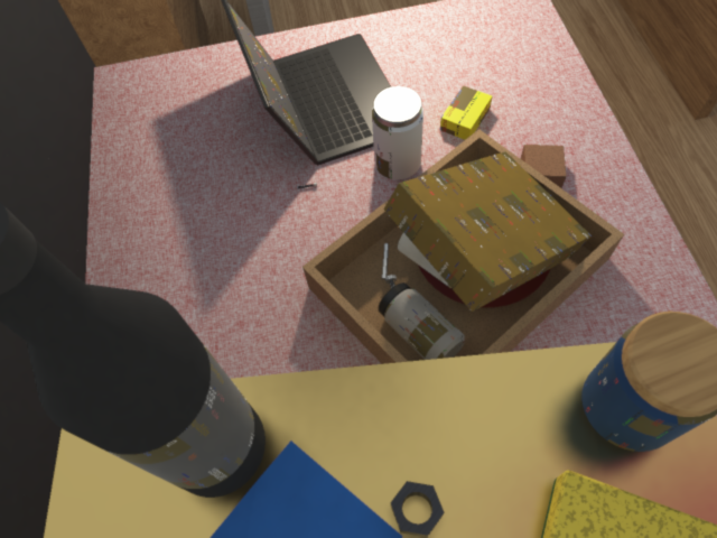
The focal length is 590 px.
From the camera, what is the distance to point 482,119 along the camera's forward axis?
1137 millimetres

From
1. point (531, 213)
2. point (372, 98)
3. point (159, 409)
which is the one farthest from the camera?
point (372, 98)

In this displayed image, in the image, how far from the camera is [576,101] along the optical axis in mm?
1154

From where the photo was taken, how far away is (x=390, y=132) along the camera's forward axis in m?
0.98

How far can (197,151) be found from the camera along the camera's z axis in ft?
3.78

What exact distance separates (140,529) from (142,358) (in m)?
0.23

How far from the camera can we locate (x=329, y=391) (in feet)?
1.52

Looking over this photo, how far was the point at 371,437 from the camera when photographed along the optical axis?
0.45 m

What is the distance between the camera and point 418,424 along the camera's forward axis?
448 mm

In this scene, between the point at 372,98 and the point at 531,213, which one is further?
the point at 372,98

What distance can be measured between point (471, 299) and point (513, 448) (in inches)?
14.64

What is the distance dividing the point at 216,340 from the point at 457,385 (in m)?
0.58

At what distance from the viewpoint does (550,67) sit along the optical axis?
1.20 meters

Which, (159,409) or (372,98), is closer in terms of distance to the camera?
(159,409)

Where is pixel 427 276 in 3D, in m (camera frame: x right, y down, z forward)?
(0.111, 0.012, 0.961)

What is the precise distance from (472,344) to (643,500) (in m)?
0.54

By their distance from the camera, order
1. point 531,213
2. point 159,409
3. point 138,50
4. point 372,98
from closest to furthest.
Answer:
1. point 159,409
2. point 531,213
3. point 372,98
4. point 138,50

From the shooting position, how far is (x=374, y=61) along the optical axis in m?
1.23

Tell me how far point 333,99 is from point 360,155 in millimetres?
147

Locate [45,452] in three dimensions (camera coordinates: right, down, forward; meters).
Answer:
(-0.423, 0.247, 0.789)

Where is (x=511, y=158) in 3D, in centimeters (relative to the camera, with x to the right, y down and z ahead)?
(25.3, -18.3, 98.5)

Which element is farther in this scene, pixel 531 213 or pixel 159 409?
pixel 531 213

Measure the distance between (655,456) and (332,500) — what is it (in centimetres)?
23.3
